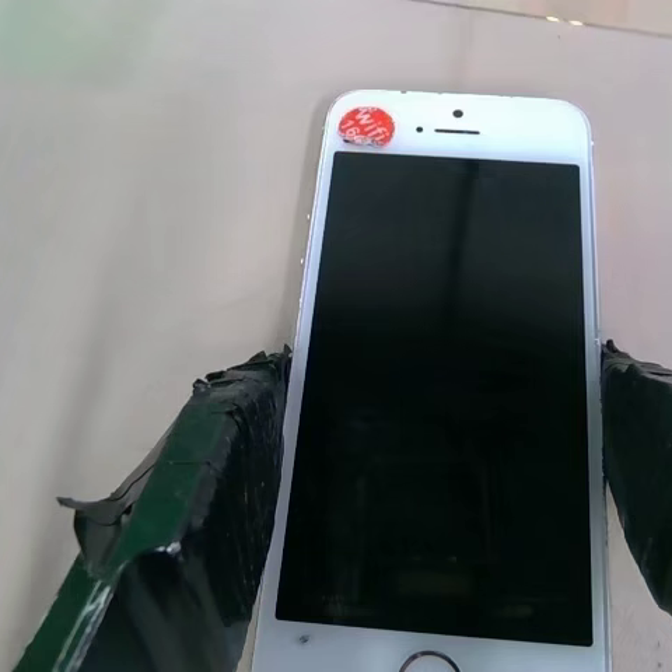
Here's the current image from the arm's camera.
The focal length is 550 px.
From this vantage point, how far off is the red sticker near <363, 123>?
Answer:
approx. 11.7 cm
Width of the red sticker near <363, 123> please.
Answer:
approx. 1.2 cm
